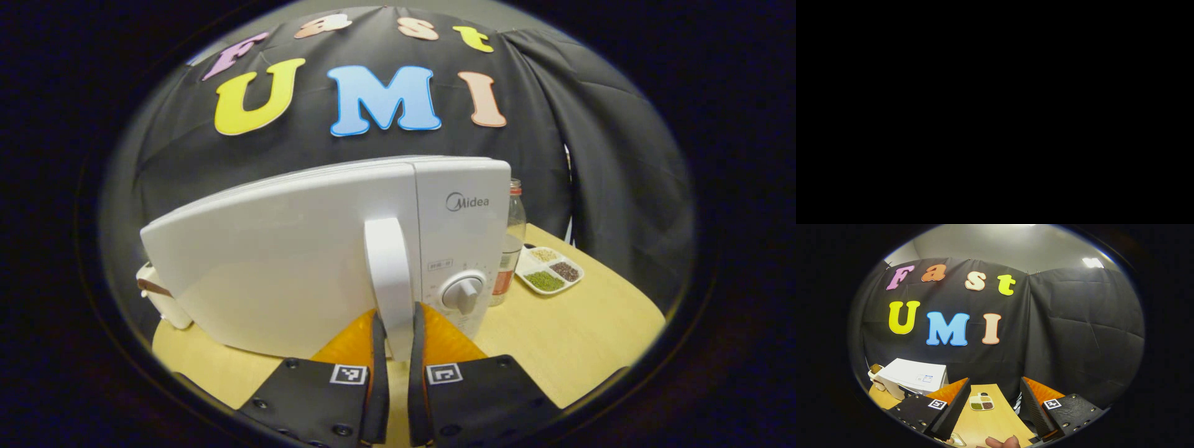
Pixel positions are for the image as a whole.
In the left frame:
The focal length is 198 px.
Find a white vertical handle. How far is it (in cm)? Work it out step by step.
Pixel: (389, 280)
Edge pixels: (374, 292), (411, 285)
Size in the image = √((411 − 374)² + (292 − 285)²) = 38 px
True size ≈ 2.0 cm
Depth = focal length × true size ÷ size in the image = 198 × 2.0 ÷ 38 = 10.4 cm
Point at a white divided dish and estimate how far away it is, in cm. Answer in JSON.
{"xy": [549, 270], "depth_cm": 31.8}
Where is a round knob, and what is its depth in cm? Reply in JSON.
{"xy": [463, 292], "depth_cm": 14.3}
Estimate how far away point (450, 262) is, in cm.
14.1
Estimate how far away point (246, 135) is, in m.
0.419
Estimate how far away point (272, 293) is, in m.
0.127
